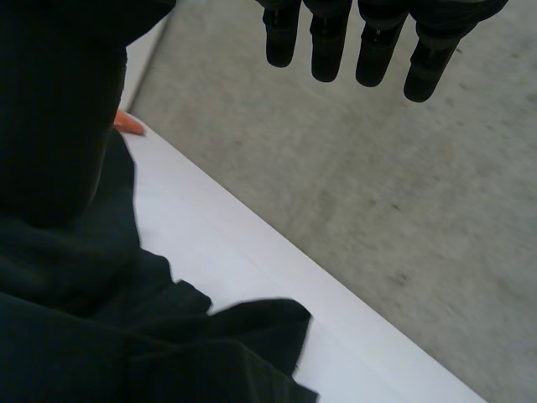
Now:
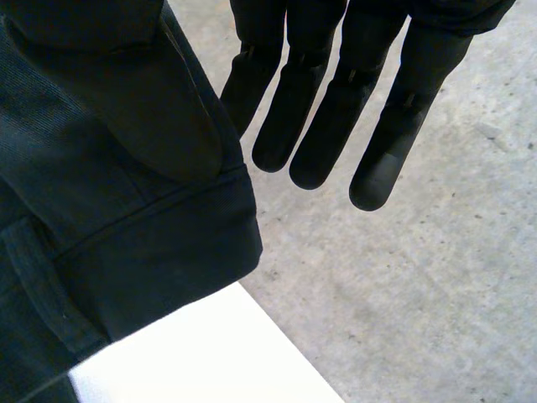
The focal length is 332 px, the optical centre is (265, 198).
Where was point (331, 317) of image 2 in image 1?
[501, 328]
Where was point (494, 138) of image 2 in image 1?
out of view
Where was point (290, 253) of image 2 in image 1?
[420, 248]
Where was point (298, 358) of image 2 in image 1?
[464, 390]
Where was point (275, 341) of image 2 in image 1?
[426, 368]
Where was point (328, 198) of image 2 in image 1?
[459, 166]
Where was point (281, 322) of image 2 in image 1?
[425, 342]
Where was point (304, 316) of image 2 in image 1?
[458, 331]
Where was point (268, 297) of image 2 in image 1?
[400, 310]
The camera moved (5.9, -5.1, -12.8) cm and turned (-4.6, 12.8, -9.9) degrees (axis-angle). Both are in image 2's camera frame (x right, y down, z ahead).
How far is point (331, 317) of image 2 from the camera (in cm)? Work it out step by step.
Match in image 1: (501, 328)
Lens distortion: small
Without the rotation = (501, 328) rotated by (4.6, -12.8, 9.9) degrees = (380, 313)
Parallax in x = 380 - 331 = 49 px
Pixels from centre = 380 - 265 = 115 px
Depth = (focal length × move right - pixels from centre × move ahead) / parallax = (332 × 5.9 - 115 × (-12.8)) / 49 = (1958.8 - (-1472)) / 49 = 3430.8 / 49 = 70.0 cm
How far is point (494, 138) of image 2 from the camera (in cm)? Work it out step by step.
Match in image 1: out of view, so can't triangulate
Depth by eye ≈ 60.5 cm
